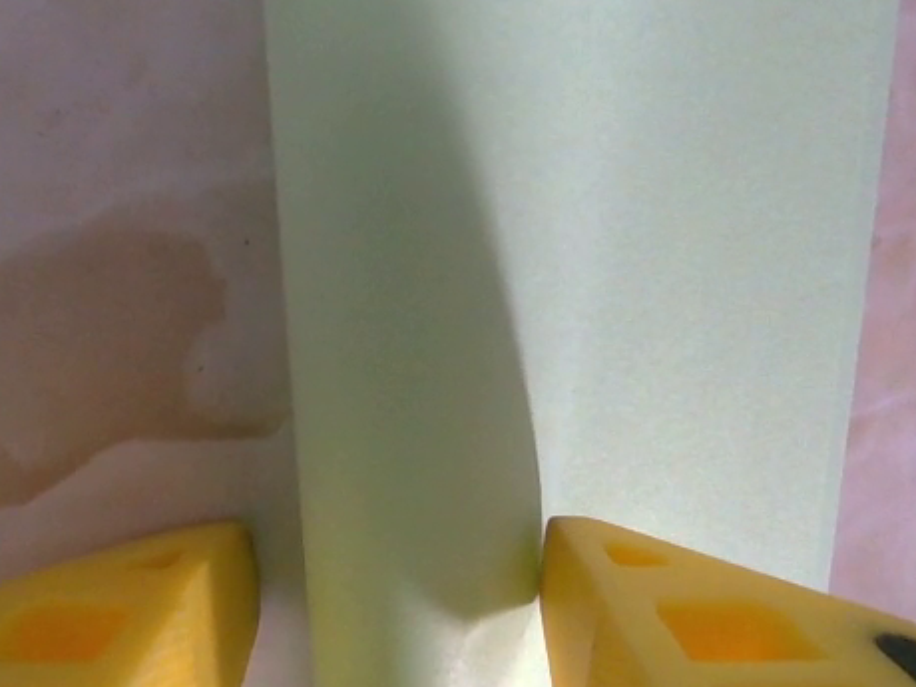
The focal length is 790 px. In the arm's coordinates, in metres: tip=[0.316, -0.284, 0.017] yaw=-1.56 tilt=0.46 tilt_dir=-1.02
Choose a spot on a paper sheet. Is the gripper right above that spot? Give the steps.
Paper sheet: pixel (580, 20)
Going straight down, the gripper lands at: (389, 548)
Offset right in the image: about 0.024 m
Offset up in the image: about 0.062 m
Image right, in the arm's axes = (cos(yaw), sin(yaw)) = (cos(-1.56), sin(-1.56)) = (0.011, -1.000)
Image up, in the arm's axes = (-sin(yaw), cos(yaw)) = (1.000, 0.011)
Move = offset right * image right + offset up * image up = 0.024 * (0.011, -1.000) + 0.062 * (1.000, 0.011) = (0.062, -0.023) m
Goal = tip + move = (0.316, -0.284) + (0.062, -0.023) = (0.378, -0.307) m
Length of the move = sqrt(0.062^2 + (-0.023)^2) = 0.066 m
Lined up (within 0.02 m)? 0.066 >= 0.02, so no
